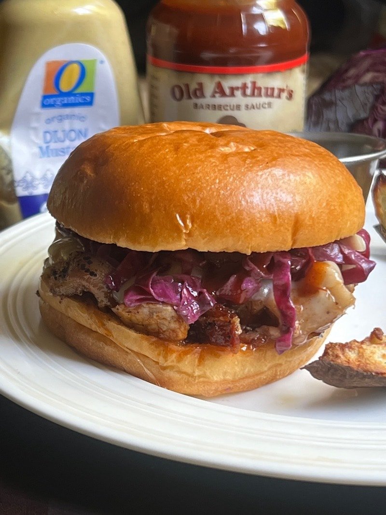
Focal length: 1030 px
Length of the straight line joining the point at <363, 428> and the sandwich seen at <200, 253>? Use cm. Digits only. 8.5
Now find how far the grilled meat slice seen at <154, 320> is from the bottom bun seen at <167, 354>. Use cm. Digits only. 1.3
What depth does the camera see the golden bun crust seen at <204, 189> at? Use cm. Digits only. 34.3
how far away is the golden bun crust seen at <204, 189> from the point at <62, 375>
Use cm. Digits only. 7.9
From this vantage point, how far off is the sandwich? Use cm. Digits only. 36.1
